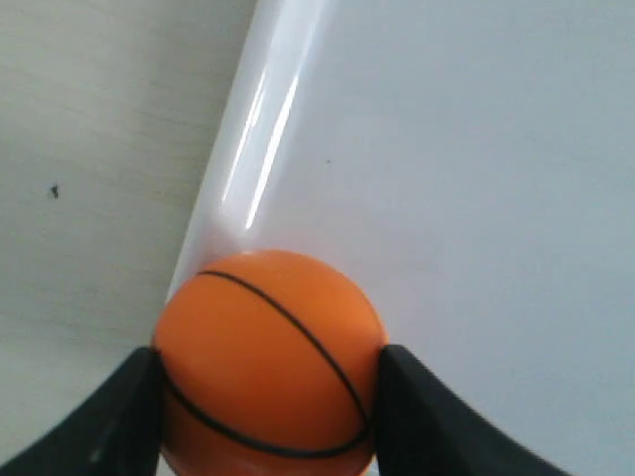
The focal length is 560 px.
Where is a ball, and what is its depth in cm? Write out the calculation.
Position in the image: (269, 378)
Edge pixels: (165, 370), (374, 397)
Span in pixels = √((374 - 165)² + (397 - 370)²) = 211 px
True span ≈ 4.2 cm
Depth = focal length · true span / span in pixels = 560 · 4.2 / 211 = 11.1 cm
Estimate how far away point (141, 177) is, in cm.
15.4
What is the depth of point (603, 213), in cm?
15.4
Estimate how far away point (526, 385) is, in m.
0.165
